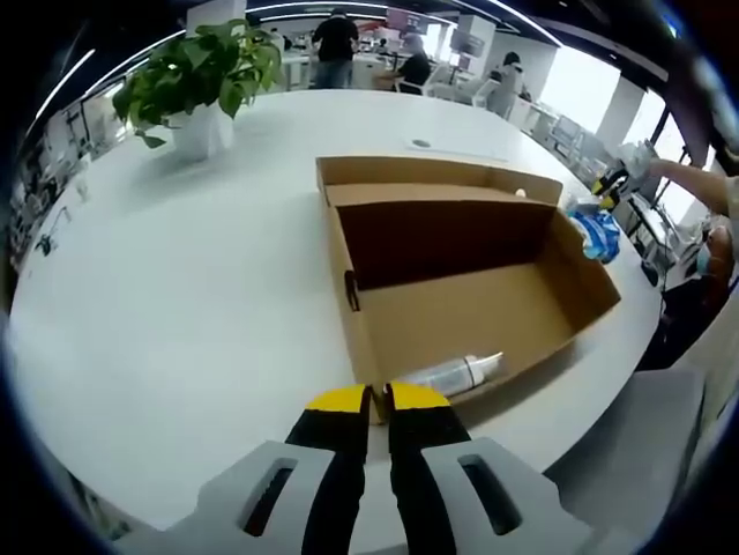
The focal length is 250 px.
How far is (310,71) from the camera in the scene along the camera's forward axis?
199.0cm

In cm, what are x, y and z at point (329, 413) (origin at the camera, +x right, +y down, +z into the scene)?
(-1.9, 5.3, 8.1)

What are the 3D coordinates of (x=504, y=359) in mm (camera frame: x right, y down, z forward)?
(126, 84, 212)

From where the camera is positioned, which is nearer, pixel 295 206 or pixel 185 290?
pixel 185 290

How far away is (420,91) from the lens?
2.060m

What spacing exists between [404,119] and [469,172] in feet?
1.169

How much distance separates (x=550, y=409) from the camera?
0.184m

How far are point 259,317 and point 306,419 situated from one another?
0.527 feet

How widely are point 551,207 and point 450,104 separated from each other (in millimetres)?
906

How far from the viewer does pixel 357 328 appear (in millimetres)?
133

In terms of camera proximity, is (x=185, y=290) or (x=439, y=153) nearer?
(x=185, y=290)

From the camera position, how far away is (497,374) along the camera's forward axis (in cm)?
18.8

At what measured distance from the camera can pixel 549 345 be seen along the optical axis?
226 mm

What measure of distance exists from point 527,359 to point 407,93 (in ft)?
9.204

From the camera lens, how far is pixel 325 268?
0.254 metres

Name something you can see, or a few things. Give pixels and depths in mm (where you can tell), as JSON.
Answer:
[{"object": "bottle", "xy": [456, 374], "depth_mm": 175}, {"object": "shoe box", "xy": [462, 272], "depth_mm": 273}, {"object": "white table", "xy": [173, 301], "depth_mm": 199}, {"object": "potted plant", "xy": [196, 82]}]

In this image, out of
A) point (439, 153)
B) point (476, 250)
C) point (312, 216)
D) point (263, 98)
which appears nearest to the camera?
point (476, 250)

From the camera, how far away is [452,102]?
0.899 m
